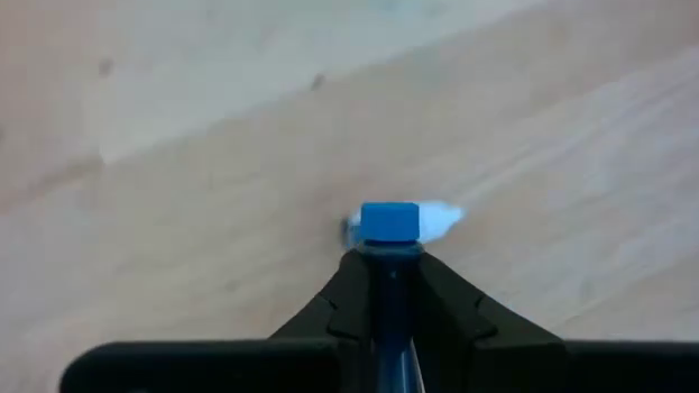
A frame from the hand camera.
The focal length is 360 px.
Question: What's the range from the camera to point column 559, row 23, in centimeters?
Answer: 17.3 centimeters

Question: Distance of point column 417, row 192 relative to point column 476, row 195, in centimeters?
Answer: 2.8 centimeters

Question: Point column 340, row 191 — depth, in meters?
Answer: 0.158 meters

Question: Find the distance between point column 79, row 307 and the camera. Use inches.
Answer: 5.7 inches

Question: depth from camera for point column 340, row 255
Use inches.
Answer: 6.2 inches

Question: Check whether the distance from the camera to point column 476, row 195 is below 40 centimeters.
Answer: yes

